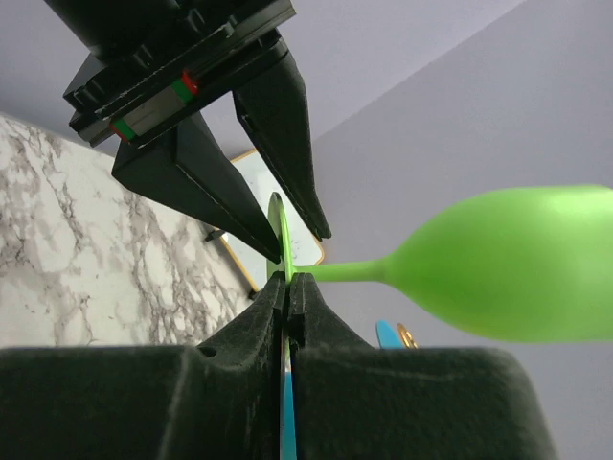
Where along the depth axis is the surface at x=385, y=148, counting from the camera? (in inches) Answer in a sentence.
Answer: The surface at x=385, y=148 appears at a camera distance of 34.0 in.
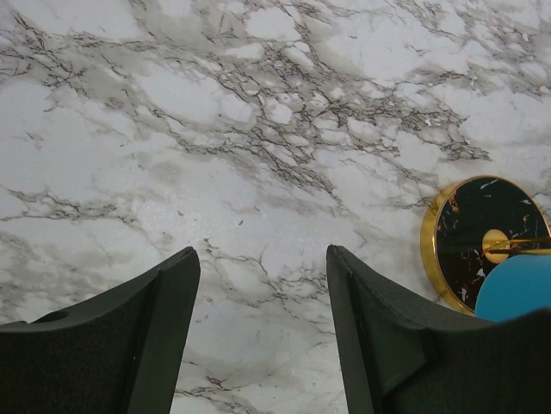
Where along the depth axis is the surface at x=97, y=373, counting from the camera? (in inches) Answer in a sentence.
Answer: The surface at x=97, y=373 appears at a camera distance of 2.6 in.
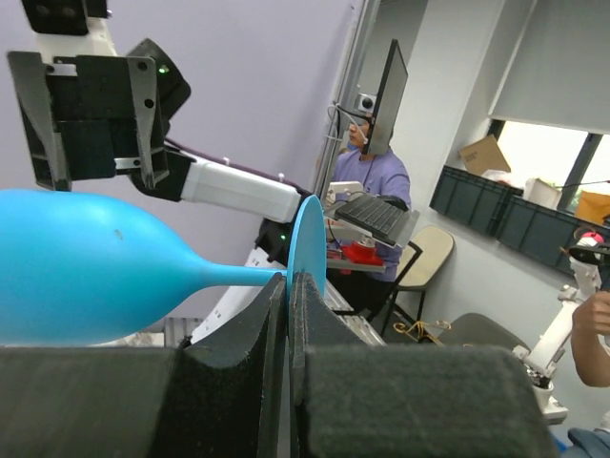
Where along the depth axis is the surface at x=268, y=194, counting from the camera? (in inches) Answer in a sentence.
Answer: The surface at x=268, y=194 appears at a camera distance of 20.8 in.
